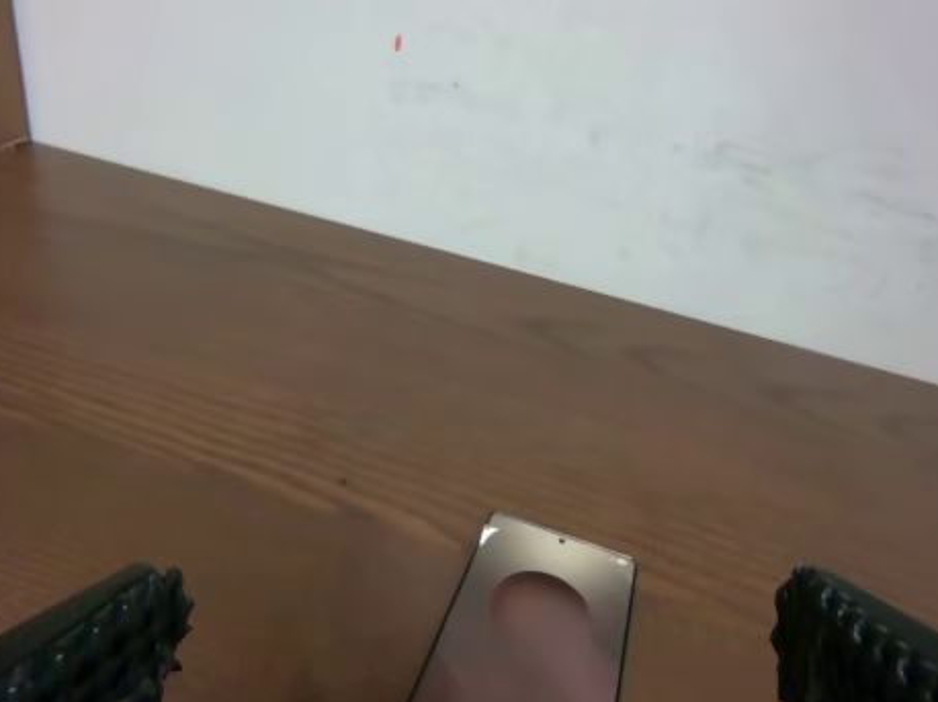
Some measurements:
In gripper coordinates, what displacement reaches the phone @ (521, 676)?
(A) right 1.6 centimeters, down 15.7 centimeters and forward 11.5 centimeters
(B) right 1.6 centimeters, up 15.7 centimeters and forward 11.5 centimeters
(A) right 1.6 centimeters, down 15.7 centimeters and forward 11.5 centimeters
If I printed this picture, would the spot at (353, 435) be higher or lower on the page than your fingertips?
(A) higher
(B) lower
(A) higher
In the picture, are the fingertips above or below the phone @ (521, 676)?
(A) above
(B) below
(A) above
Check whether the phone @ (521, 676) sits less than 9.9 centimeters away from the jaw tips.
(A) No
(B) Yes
(A) No
